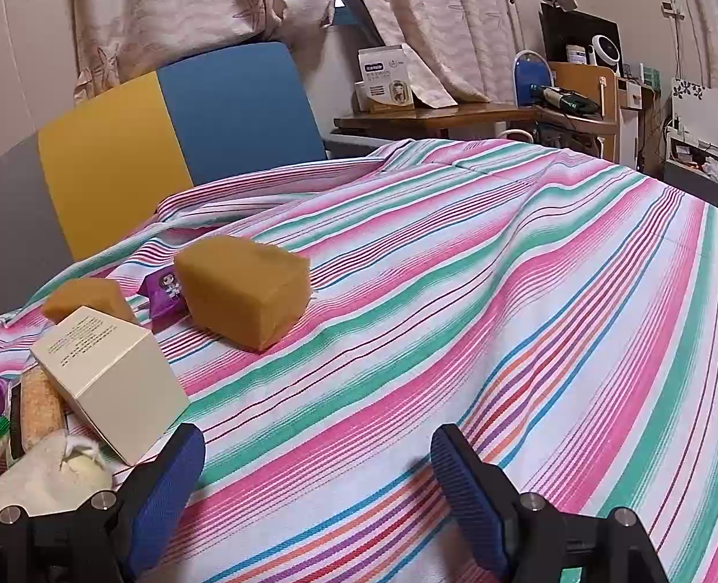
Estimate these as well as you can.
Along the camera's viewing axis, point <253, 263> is 20 cm out.
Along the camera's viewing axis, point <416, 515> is 11 cm out.
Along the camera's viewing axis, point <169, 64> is 76 cm out.
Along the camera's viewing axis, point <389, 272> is 25 cm out.
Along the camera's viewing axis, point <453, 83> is 108 cm out.
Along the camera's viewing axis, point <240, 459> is 14 cm out.
